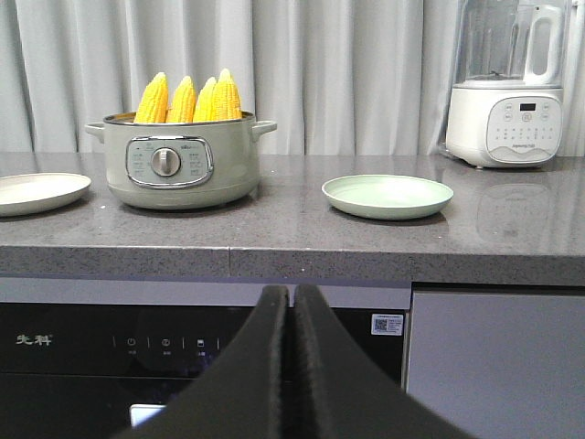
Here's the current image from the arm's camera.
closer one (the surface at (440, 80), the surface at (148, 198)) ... surface at (148, 198)
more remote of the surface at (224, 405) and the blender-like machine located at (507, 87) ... blender-like machine located at (507, 87)
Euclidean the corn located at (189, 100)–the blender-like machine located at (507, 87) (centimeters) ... 62.2
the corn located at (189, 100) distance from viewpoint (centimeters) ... 81.1
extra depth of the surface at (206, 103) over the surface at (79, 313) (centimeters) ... 18.7
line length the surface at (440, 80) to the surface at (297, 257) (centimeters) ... 73.7
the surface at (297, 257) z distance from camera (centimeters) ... 55.5
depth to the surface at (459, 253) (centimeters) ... 54.3
